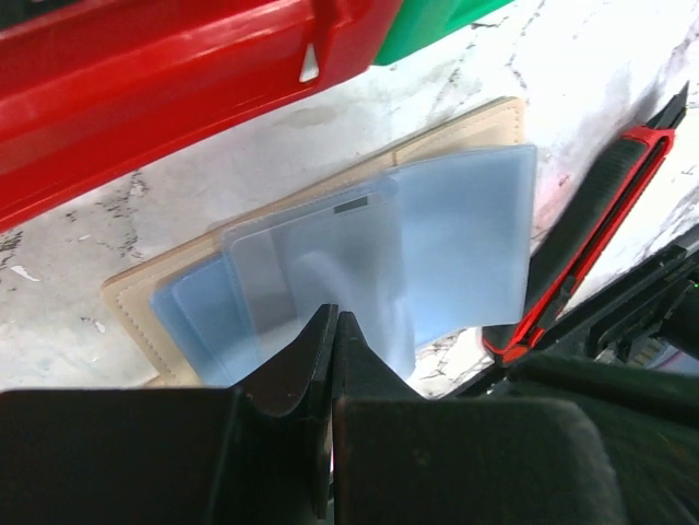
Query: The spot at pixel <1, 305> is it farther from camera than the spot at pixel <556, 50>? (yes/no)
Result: no
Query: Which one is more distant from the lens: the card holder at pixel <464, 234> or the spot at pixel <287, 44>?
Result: card holder at pixel <464, 234>
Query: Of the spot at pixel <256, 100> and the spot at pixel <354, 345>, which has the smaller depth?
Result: spot at pixel <256, 100>
